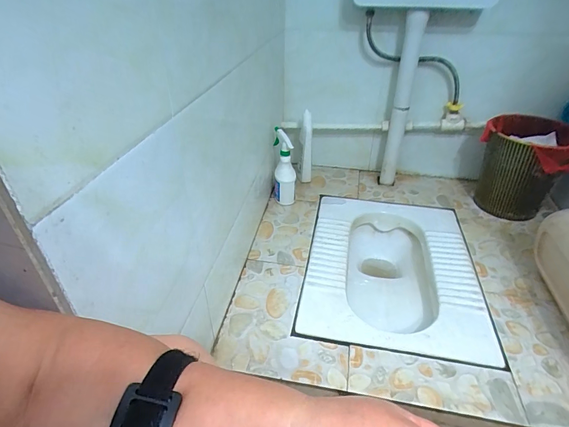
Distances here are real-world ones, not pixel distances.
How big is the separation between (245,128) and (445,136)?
69.9cm

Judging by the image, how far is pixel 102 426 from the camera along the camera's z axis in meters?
0.206

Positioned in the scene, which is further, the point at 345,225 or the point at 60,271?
the point at 345,225

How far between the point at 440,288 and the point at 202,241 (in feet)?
1.915

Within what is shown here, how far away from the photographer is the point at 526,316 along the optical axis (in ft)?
2.487

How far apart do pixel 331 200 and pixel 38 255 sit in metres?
0.944

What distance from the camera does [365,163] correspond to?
4.146 ft

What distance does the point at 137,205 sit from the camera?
37.6cm

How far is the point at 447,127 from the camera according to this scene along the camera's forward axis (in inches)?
43.69

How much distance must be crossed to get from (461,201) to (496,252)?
24.0cm

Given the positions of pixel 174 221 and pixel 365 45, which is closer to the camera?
pixel 174 221

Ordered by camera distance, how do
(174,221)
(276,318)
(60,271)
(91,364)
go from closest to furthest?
(91,364) < (60,271) < (174,221) < (276,318)

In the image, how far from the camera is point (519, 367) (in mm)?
660

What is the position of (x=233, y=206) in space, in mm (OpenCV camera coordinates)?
(-112, -14, 766)

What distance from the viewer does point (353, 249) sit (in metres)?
1.150

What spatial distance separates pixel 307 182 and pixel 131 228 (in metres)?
0.881

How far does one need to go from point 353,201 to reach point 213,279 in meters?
0.623

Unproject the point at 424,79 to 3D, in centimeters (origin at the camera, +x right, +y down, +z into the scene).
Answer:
(41.2, -39.3, 102.1)

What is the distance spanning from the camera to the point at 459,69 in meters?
1.019

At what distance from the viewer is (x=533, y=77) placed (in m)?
1.018

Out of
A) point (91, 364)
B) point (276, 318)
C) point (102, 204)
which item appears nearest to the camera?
point (91, 364)

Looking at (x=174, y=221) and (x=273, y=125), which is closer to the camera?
(x=174, y=221)

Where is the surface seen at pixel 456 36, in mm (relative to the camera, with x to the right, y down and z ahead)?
(481, -494, 968)
